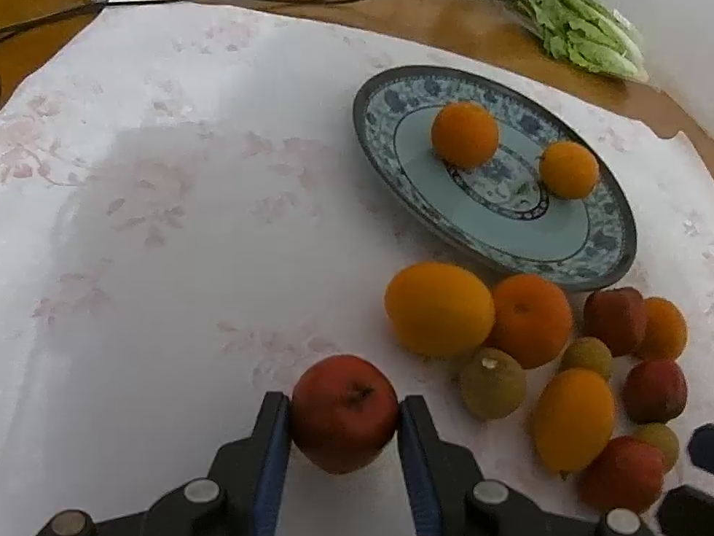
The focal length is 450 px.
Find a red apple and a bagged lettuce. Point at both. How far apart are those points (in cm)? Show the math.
Red apple: pixel (346, 419), depth ≈ 10.4 cm
Bagged lettuce: pixel (585, 31), depth ≈ 40.4 cm
Difference across the image ≈ 44.3 cm
Depth difference = 40.4 − 10.4 = 30.0 cm
Distance = √(difference across the image² + depth difference²) = √(44.3² + 30.0²) = 53.5 cm
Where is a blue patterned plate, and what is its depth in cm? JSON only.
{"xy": [607, 246], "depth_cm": 21.4}
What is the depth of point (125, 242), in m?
0.160
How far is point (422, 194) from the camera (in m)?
0.205
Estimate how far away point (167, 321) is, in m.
0.147
